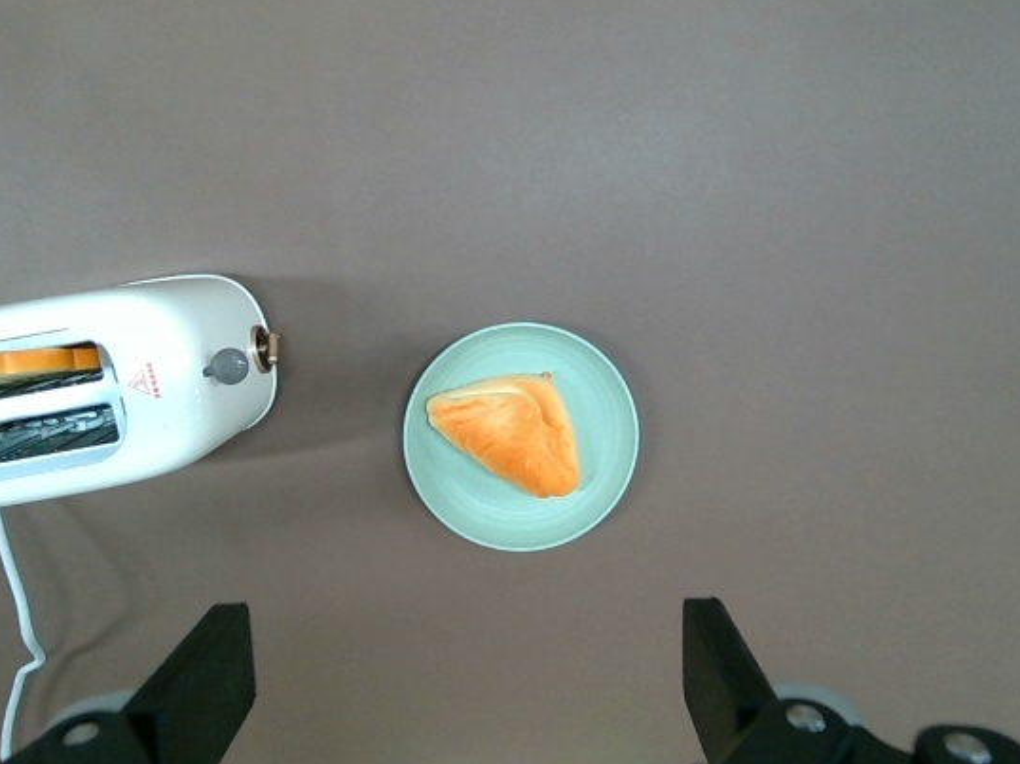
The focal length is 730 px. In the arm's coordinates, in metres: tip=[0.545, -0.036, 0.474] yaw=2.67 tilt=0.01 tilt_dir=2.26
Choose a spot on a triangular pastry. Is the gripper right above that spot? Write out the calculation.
Triangular pastry: pixel (509, 436)
Spot straight below the gripper: (504, 331)
Gap right in the picture ≈ 0.003 m
Gap up in the picture ≈ -0.083 m
Picture right, in the arm's axes = (cos(yaw), sin(yaw)) = (cos(2.67), sin(2.67)) = (-0.891, 0.454)
Picture up, in the arm's axes = (-sin(yaw), cos(yaw)) = (-0.454, -0.891)
Move = gap right · picture right + gap up · picture up = 0.003 · (-0.891, 0.454) + (-0.083) · (-0.454, -0.891) = (0.035, 0.075) m
New position = tip + move = (0.545, -0.036) + (0.035, 0.075) = (0.580, 0.039) m
Length of the move = √(0.035² + 0.075²) = 0.083 m
Lined up (within 0.02 m)? 0.083 ≥ 0.02, so no
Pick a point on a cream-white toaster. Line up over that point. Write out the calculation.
Cream-white toaster: pixel (84, 393)
Spot straight below the gripper: (504, 331)
Gap right in the picture ≈ -0.272 m
Gap up in the picture ≈ -0.017 m
Picture right, in the arm's axes = (cos(yaw), sin(yaw)) = (cos(2.67), sin(2.67)) = (-0.891, 0.454)
Picture up, in the arm's axes = (-sin(yaw), cos(yaw)) = (-0.454, -0.891)
Move = gap right · picture right + gap up · picture up = -0.272 · (-0.891, 0.454) + (-0.017) · (-0.454, -0.891) = (0.250, -0.108) m
New position = tip + move = (0.545, -0.036) + (0.250, -0.108) = (0.795, -0.144) m
Length of the move = √(0.250² + (-0.108)²) = 0.272 m
Lined up before moving (within 0.02 m)? 0.272 ≥ 0.02, so no
